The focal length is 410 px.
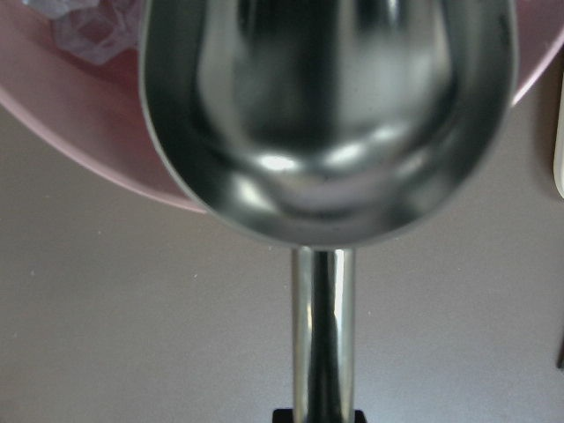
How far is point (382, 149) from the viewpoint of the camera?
111 mm

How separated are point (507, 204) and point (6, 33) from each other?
0.275 m

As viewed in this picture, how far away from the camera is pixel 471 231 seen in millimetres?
265

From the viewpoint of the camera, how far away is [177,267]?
229 mm

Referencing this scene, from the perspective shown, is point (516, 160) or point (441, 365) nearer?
point (516, 160)

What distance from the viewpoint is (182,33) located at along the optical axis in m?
0.111

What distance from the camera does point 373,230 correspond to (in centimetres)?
10.8

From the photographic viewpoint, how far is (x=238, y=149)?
4.44 inches

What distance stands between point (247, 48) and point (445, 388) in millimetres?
290

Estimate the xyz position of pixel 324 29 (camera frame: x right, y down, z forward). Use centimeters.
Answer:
(1.1, -4.7, 10.6)

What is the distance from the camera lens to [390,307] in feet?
0.882

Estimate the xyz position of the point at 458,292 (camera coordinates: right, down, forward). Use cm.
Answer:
(11.9, 5.6, 27.7)

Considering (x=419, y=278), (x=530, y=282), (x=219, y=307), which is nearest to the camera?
(x=219, y=307)

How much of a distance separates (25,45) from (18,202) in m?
0.098

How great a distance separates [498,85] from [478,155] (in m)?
0.020

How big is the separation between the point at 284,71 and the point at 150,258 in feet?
0.494

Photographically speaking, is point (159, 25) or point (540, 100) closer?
point (159, 25)

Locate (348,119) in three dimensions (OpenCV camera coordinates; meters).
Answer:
(0.018, -0.024, 0.109)

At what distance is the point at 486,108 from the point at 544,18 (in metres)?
0.064

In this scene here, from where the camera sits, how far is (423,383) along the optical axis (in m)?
0.294

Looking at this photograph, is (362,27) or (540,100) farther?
(540,100)

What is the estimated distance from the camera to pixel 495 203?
262mm

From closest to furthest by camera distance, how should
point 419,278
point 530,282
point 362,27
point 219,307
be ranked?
point 362,27 < point 219,307 < point 419,278 < point 530,282
